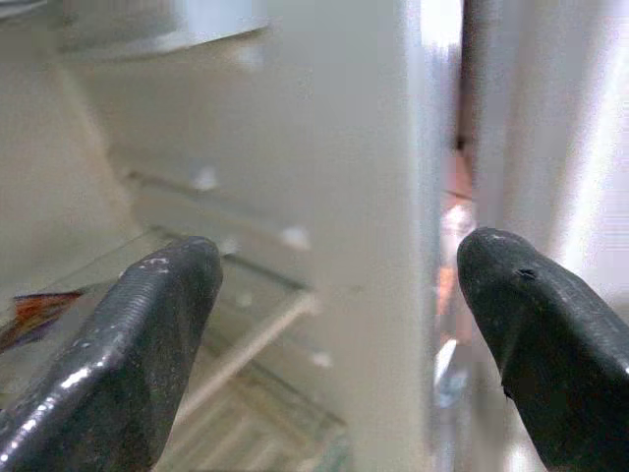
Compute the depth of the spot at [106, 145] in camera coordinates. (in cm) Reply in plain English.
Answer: From the lens, the spot at [106, 145] is about 37.1 cm away.
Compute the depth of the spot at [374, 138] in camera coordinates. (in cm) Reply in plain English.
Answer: From the lens, the spot at [374, 138] is about 18.9 cm away.
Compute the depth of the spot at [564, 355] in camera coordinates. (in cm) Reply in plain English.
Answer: From the lens, the spot at [564, 355] is about 6.3 cm away.
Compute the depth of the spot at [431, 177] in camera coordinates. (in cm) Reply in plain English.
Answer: From the lens, the spot at [431, 177] is about 18.6 cm away.
